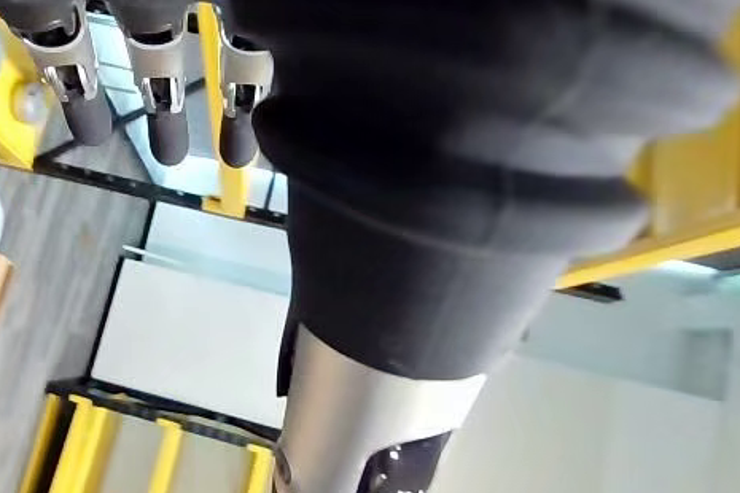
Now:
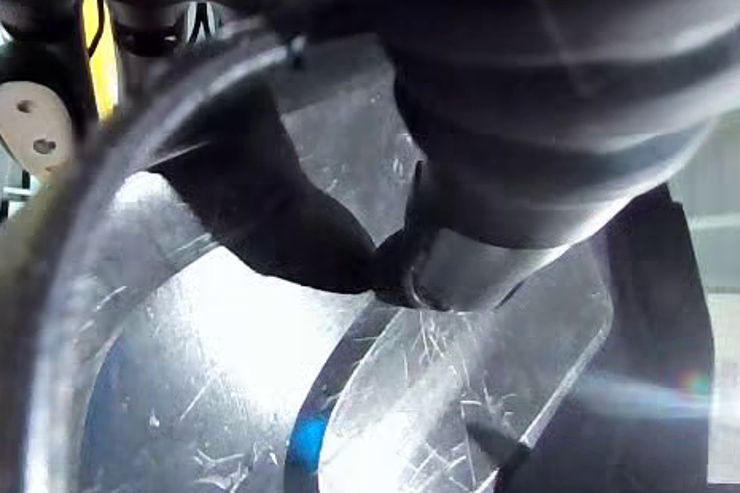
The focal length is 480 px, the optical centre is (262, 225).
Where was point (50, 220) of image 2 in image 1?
moved
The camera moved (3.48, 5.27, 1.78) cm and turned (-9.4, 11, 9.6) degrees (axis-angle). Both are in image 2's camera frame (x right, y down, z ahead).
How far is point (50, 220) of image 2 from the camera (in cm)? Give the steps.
In image 1: it moved, so can't triangulate
Estimated depth ≈ 6.9 cm
